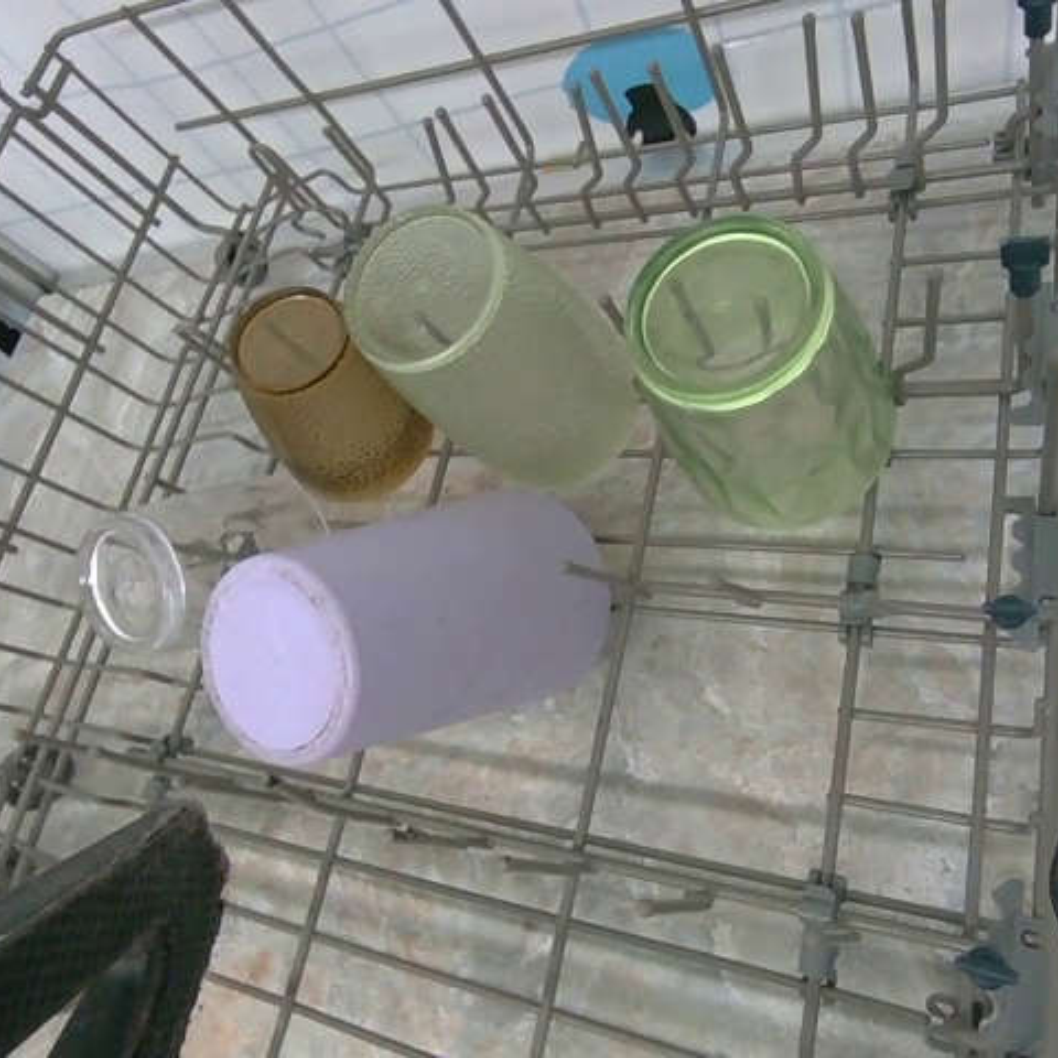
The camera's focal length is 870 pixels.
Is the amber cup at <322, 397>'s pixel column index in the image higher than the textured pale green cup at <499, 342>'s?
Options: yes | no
no
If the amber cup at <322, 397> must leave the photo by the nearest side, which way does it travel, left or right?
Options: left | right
left
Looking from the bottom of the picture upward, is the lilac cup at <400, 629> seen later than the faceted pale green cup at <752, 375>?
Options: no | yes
no
